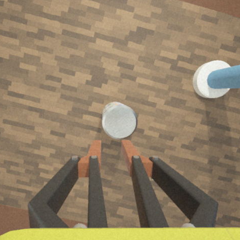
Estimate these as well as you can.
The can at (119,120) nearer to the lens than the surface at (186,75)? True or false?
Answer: True.
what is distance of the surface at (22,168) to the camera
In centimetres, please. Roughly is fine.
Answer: 38 centimetres.
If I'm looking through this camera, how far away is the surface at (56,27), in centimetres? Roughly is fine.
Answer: 33 centimetres.
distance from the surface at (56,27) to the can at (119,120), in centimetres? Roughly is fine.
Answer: 28 centimetres.
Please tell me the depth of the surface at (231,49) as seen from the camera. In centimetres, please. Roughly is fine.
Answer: 39 centimetres.
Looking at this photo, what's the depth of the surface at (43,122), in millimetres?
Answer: 364 millimetres.
